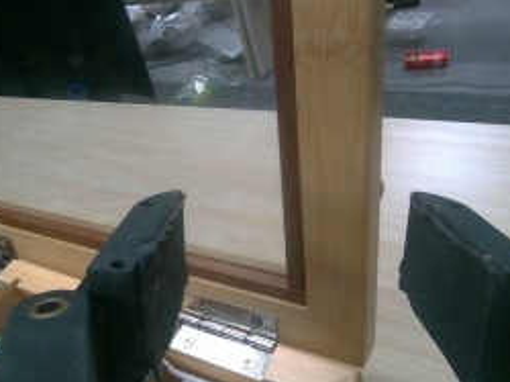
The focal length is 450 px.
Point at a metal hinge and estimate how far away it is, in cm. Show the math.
Location: (227, 336)
Opposite edges: (216, 365), (236, 309)
Size in pixels = sqrt((236 - 216)^2 + (365 - 309)^2) = 59 px
Physical size: about 1.9 cm
Distance from the camera = focal length * physical size / size in pixels = 450 * 1.9 / 59 = 14.5 cm
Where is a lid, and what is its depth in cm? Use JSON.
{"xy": [39, 162], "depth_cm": 19.0}
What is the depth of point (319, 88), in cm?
10.2
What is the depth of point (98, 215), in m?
0.179
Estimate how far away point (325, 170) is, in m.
0.110
